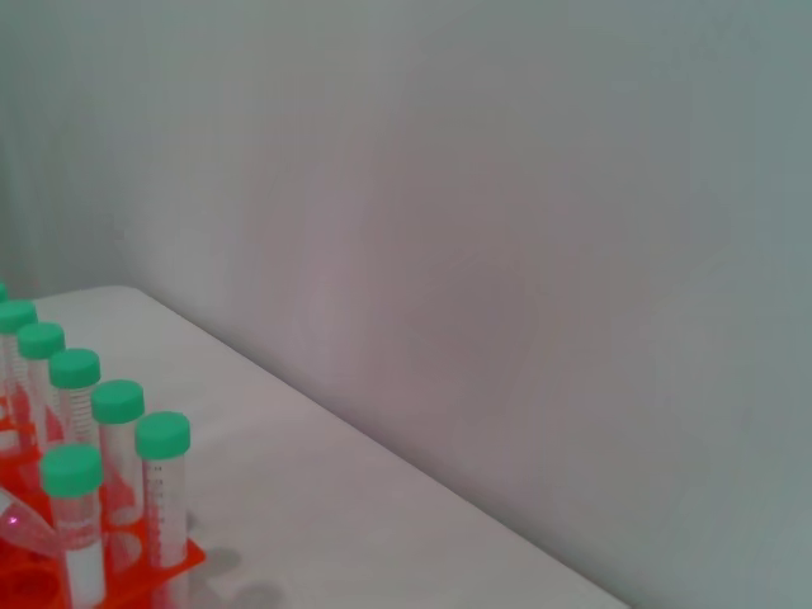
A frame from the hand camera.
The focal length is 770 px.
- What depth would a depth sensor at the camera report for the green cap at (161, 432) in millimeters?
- That's 389 mm.
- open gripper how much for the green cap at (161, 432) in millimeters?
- About 25 mm, judging by the image.
